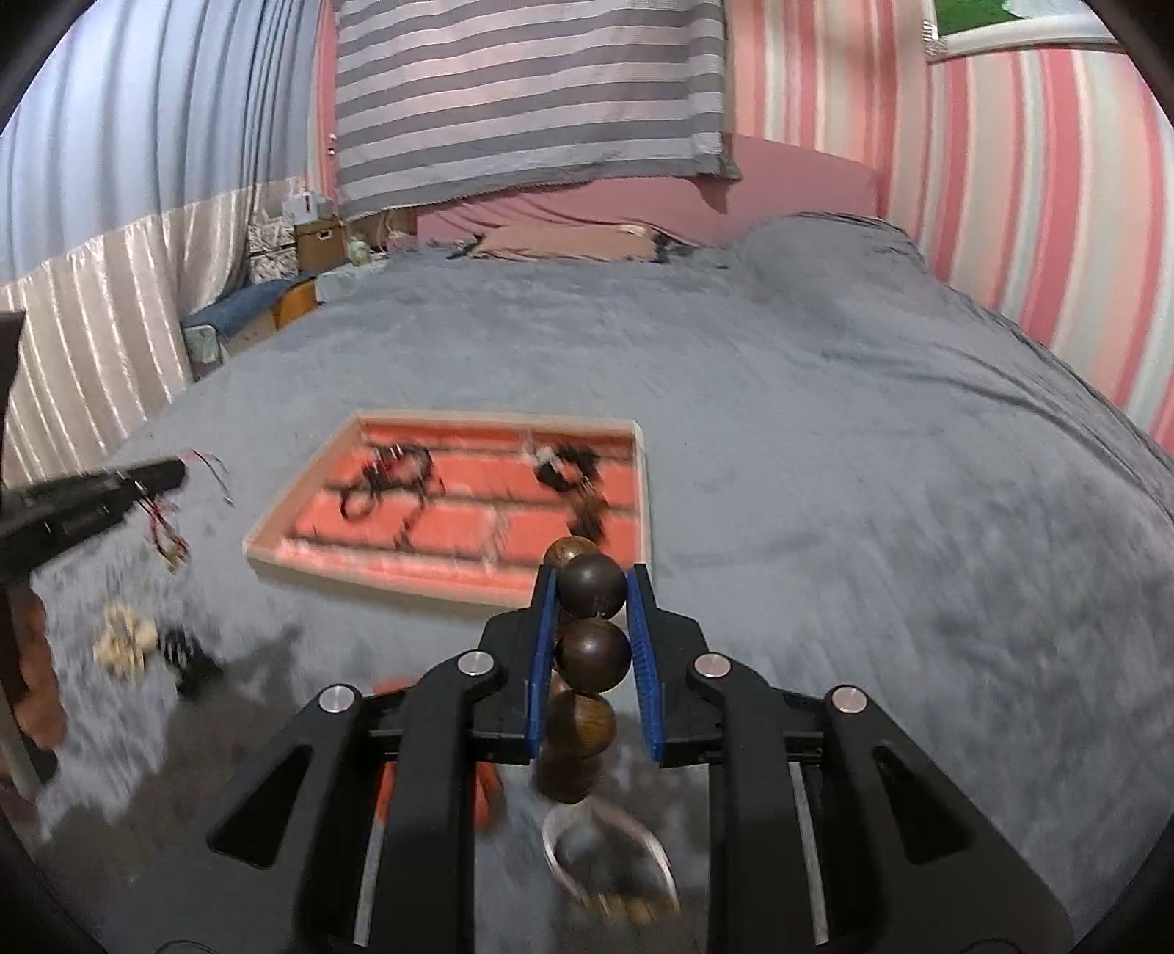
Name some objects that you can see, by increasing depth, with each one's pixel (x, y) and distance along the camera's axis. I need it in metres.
- orange wooden tray: [483, 536]; 0.382 m
- black scrunchie: [585, 459]; 0.458 m
- brown pillow: [513, 242]; 1.521 m
- cardboard box: [321, 245]; 1.793 m

